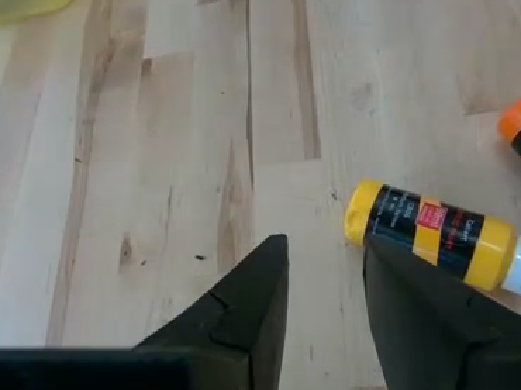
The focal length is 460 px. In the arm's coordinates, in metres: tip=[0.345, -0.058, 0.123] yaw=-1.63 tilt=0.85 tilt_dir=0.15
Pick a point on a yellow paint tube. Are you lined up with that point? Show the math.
Yellow paint tube: at (461, 240)
Where the gripper would land if lowered vertically: (368, 331)
Gap right in the image ~ 0.047 m
Gap up in the image ~ 0.033 m
Image right, in the arm's axes = (cos(yaw), sin(yaw)) = (cos(-1.63), sin(-1.63)) = (-0.059, -0.998)
Image up, in the arm's axes = (-sin(yaw), cos(yaw)) = (0.998, -0.059)
Move = gap right * image right + gap up * image up = 0.047 * (-0.059, -0.998) + 0.033 * (0.998, -0.059) = (0.030, -0.049) m
Goal = tip + move = (0.345, -0.058) + (0.030, -0.049) = (0.375, -0.107) m
Length of the move = sqrt(0.030**2 + (-0.049)**2) = 0.057 m
Lined up (within 0.02 m)? 0.057 >= 0.02, so no
